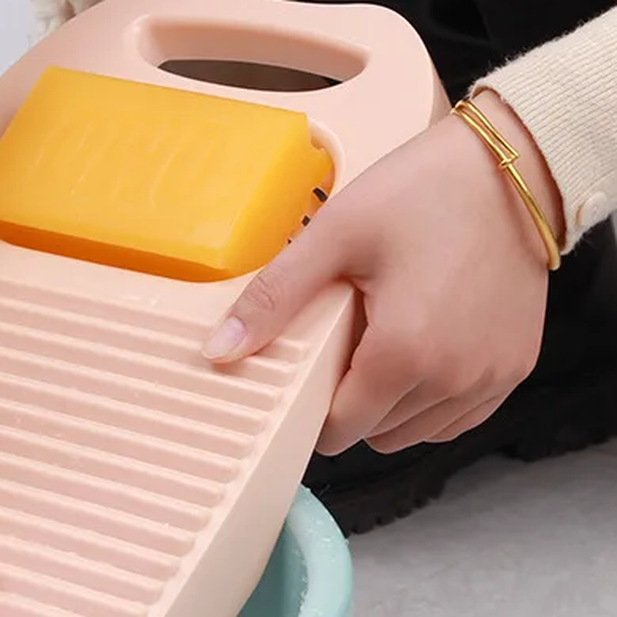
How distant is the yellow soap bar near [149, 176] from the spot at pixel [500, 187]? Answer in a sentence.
It's about 0.119 m.
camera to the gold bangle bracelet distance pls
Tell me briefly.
Depth: 0.862 m.
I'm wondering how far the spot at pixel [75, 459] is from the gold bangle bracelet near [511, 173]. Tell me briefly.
Approximately 0.165 m.
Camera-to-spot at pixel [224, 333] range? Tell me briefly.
0.861 m from the camera.
